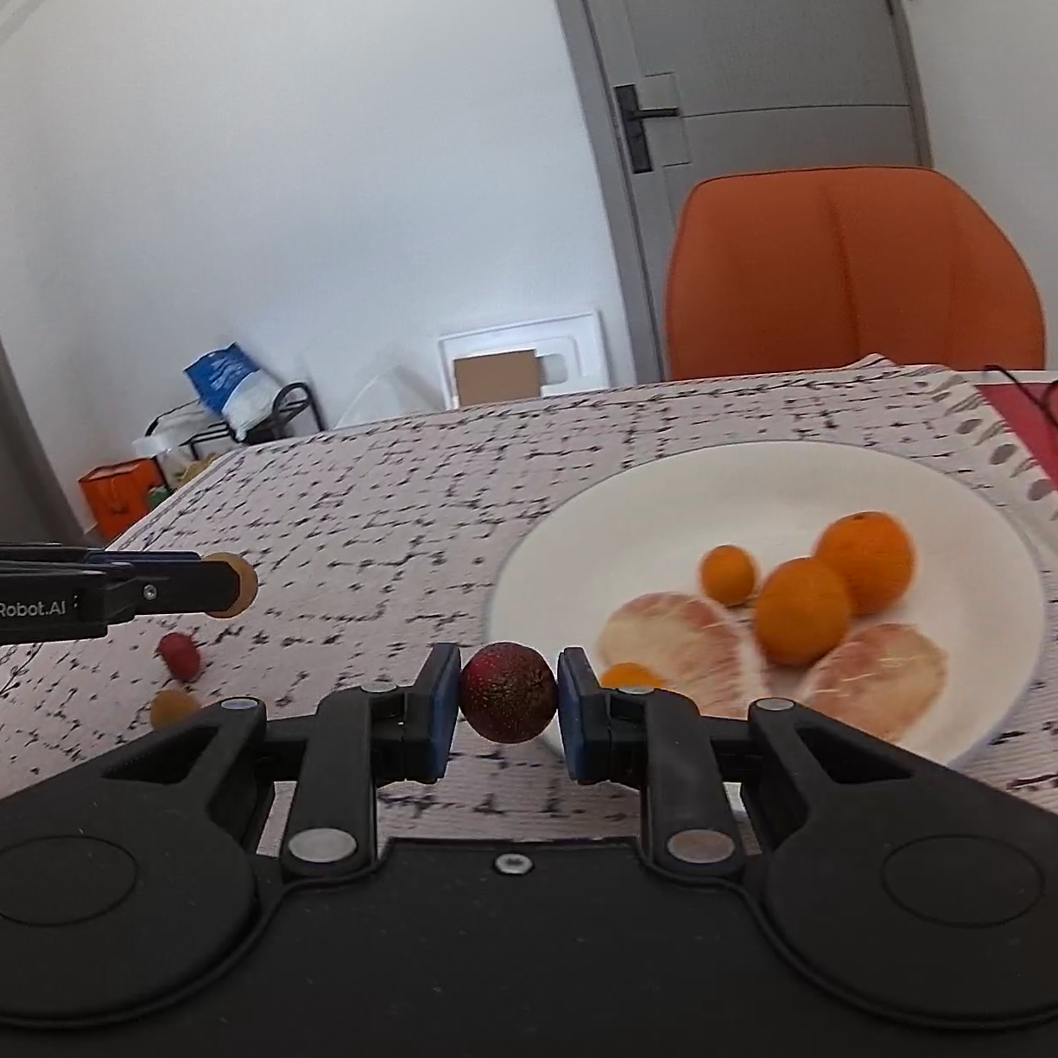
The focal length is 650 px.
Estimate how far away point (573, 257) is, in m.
1.606
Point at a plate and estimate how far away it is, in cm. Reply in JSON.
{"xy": [1014, 558], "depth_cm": 17.9}
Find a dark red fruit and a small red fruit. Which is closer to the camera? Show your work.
Dark red fruit: pixel (506, 689), depth ≈ 12.1 cm
Small red fruit: pixel (181, 654), depth ≈ 29.0 cm
Depths: 12.1 < 29.0
Closer: dark red fruit
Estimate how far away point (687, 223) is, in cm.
66.1
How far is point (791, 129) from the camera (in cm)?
129.0
